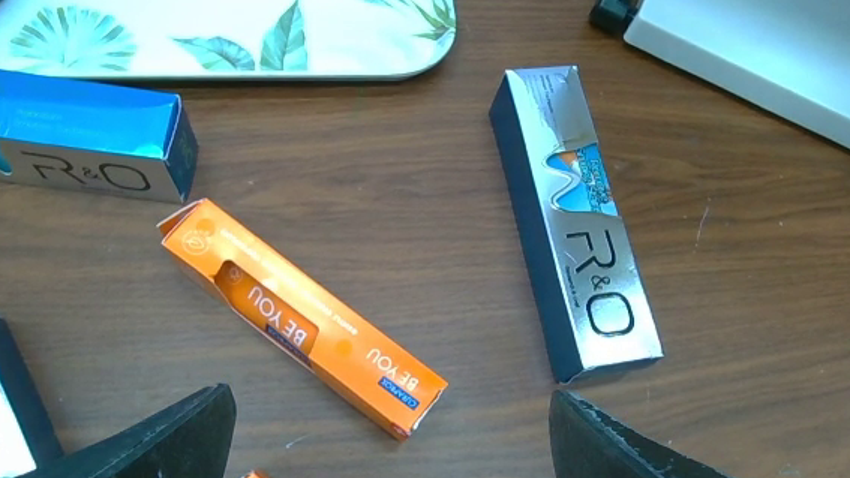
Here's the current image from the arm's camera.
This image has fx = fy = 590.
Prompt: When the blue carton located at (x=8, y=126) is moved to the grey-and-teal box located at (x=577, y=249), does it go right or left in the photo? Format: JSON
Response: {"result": "right"}

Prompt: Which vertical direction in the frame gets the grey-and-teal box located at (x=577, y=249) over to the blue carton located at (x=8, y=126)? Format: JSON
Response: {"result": "up"}

